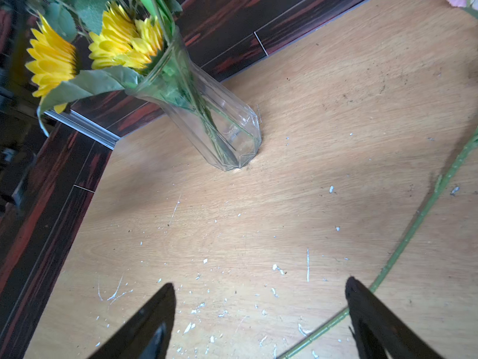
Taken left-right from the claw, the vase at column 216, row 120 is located 61 millimetres to the left.
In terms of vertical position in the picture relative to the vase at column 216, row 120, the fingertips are further down.
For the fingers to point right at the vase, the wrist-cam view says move up.
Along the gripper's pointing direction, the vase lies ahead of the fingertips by 230 millimetres.
